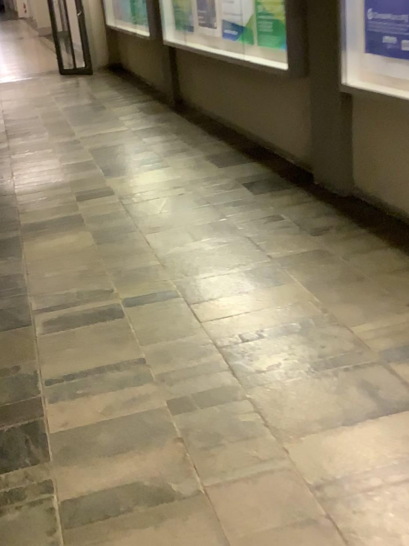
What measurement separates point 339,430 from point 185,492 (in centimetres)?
59

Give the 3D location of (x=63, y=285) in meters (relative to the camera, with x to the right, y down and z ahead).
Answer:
(-0.78, 0.07, 3.81)

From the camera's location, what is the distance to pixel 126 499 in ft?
7.27

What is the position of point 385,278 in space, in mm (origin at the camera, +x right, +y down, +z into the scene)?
(895, 27, 3513)

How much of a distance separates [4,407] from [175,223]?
2090 millimetres

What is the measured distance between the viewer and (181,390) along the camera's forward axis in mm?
2764

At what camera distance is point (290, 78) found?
493 cm

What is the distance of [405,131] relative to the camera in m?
3.94

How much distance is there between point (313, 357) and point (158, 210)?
2209 mm

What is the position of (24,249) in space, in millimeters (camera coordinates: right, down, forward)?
(-1147, -149, 4361)

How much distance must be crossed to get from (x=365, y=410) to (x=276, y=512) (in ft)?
1.96

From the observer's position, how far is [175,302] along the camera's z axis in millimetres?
3502

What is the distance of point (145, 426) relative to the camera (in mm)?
2561

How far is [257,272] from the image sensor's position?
373 cm

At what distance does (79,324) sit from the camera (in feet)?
11.0

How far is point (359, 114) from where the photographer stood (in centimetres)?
444
